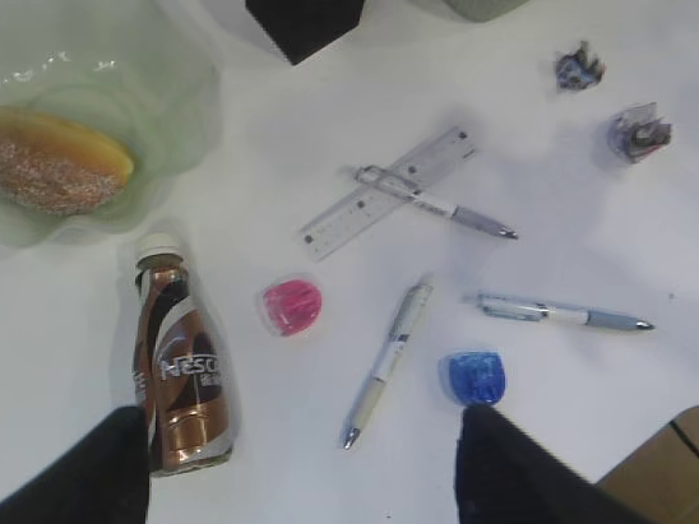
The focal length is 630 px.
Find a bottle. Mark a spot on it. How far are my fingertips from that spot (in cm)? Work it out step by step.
Where the fingertips would meet: pixel (303, 450), depth ≈ 12.0 cm
Bottle: pixel (179, 383), depth ≈ 40.3 cm
Forward = object depth - fingertip depth = 40.3 - 12.0 = 28.3 cm
Right of the fingertips ≈ -7.4 cm
Down from the fingertips ≈ 3.1 cm
Distance = √(forward² + right² + down²) = √(28.3² + (-7.4)² + 3.1²) = 29.4 cm
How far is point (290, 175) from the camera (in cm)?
50.6
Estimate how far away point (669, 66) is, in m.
0.560
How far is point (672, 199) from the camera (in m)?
0.527
